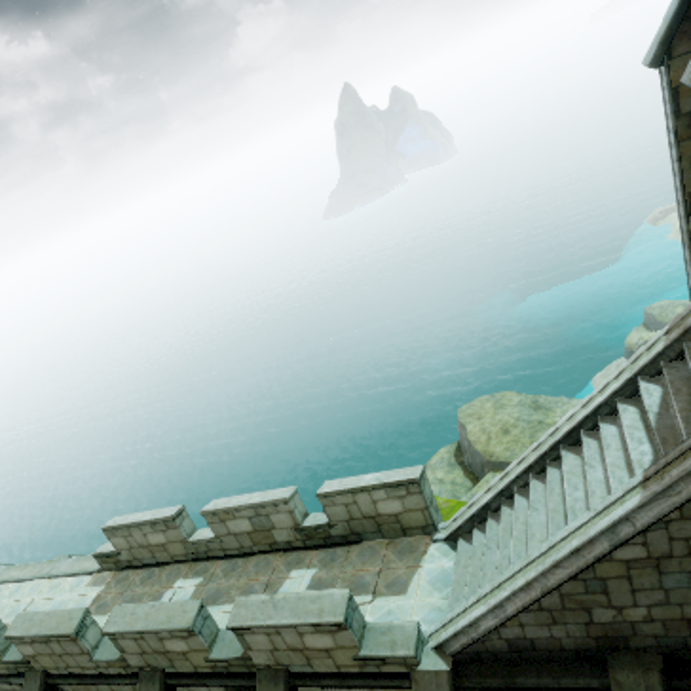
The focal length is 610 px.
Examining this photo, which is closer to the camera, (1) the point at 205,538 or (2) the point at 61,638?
(2) the point at 61,638

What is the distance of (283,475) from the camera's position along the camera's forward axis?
236ft

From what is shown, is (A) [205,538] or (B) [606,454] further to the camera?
(A) [205,538]

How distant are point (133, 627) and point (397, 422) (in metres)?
68.0

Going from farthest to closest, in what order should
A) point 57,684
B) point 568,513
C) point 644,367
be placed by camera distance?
point 57,684
point 644,367
point 568,513

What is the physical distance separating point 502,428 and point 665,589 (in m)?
14.3

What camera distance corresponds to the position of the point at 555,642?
8305 mm

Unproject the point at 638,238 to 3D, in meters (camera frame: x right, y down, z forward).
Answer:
(37.96, -12.97, 87.10)

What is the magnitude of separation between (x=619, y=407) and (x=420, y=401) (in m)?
70.4

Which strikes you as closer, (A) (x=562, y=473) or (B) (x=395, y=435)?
(A) (x=562, y=473)

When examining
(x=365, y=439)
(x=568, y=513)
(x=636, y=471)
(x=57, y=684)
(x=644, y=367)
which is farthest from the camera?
(x=365, y=439)

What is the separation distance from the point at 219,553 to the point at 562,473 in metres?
8.30

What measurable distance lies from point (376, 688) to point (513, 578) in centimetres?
301

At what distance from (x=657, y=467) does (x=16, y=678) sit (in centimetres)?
1368

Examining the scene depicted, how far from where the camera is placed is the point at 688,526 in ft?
23.3

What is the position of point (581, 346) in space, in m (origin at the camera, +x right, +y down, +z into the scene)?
(26.83, 0.85, 73.60)

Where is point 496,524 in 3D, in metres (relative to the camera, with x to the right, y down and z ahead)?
(2.67, 3.25, 10.72)

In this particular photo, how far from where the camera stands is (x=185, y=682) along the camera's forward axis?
10.5 meters

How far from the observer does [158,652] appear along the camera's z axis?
416 inches

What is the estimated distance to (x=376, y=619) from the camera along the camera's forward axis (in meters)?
10.4

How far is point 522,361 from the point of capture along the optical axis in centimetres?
7853

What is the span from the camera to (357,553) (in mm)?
12295

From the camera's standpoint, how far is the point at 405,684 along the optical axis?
896cm
